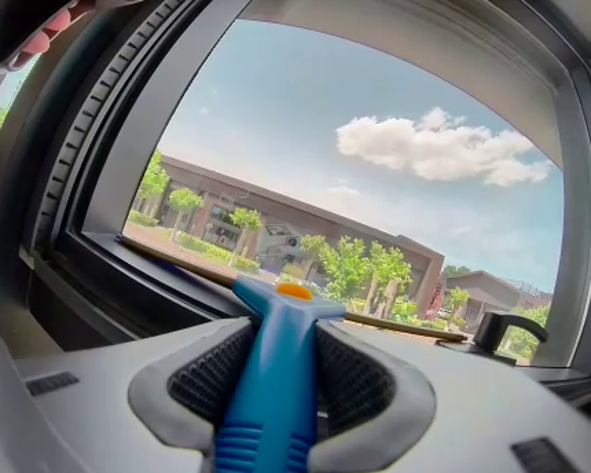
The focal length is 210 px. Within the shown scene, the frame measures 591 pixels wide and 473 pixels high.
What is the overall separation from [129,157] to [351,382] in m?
0.244

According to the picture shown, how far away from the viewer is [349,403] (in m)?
0.070

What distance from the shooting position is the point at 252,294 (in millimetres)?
128

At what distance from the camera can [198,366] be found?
0.208ft

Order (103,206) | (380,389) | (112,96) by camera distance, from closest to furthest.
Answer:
(380,389) < (112,96) < (103,206)

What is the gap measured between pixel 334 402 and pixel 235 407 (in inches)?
1.68

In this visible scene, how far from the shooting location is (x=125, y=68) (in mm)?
116

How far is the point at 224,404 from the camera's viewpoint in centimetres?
7.9

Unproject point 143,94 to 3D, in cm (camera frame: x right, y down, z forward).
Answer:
(-14.6, -13.5, 14.3)

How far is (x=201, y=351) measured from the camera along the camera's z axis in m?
0.067

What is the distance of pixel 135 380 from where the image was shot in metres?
0.043

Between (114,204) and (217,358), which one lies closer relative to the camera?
(217,358)

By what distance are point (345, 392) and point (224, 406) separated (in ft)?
0.179

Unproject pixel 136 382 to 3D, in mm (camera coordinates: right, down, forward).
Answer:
(-43, 42, 42)

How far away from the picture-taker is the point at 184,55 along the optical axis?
15.9cm

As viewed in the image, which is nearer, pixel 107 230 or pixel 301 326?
pixel 301 326

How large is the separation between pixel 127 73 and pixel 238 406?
25.3cm

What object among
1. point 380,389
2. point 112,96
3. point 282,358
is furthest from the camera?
point 112,96

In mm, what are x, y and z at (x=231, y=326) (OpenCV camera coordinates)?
(-29, 42, 90)

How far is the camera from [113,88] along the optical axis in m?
0.117

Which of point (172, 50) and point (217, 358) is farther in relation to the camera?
point (172, 50)

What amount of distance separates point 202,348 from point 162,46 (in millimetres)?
257

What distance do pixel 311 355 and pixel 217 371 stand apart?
0.042 metres
